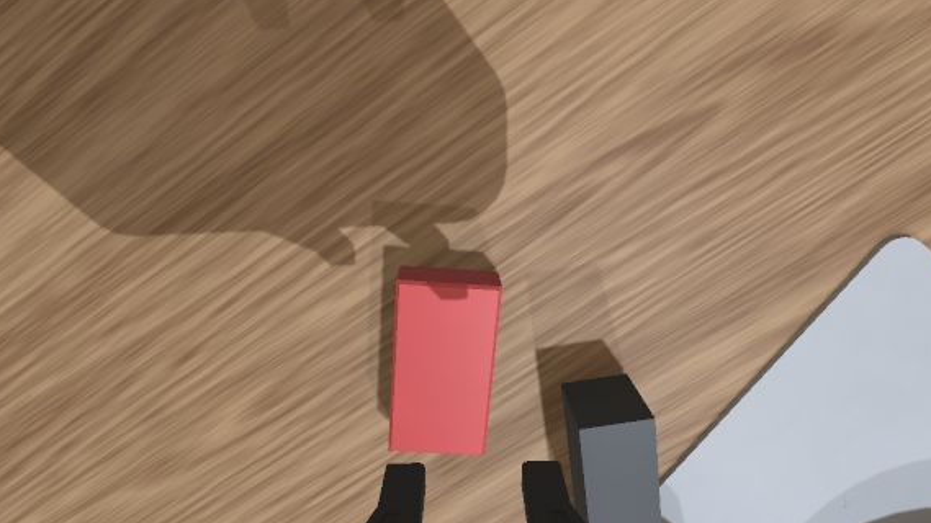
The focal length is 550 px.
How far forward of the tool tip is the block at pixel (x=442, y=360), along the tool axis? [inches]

Close to 2.5 inches.

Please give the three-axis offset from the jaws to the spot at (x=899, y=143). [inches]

Shift 6.2 inches right, 3.0 inches up and 3.4 inches forward.

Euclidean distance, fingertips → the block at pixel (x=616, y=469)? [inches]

Around 3.2 inches to the block at pixel (x=616, y=469).

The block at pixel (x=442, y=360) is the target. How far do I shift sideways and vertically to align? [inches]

Shift it 0.4 inches left and 0.0 inches up.

